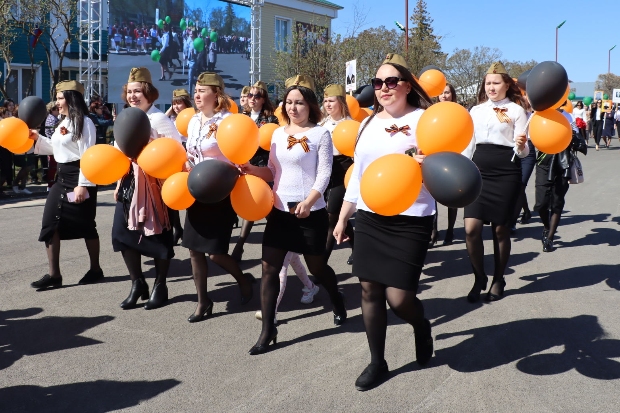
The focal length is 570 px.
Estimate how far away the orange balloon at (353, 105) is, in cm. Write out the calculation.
Endpoints: (347, 94), (354, 118)
Real span ≈ 33.5 cm
Span in pixels = √((354 - 347)² + (118 - 94)²) = 25 px
Depth = focal length × real span / span in pixels = 570 × 33.5 / 25 = 763.8 cm
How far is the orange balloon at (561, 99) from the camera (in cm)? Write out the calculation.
Endpoints: (569, 82), (550, 108)
Real span ≈ 27.0 cm
Span in pixels = √((569 - 550)² + (108 - 82)²) = 32 px
Depth = focal length × real span / span in pixels = 570 × 27.0 / 32 = 480.9 cm
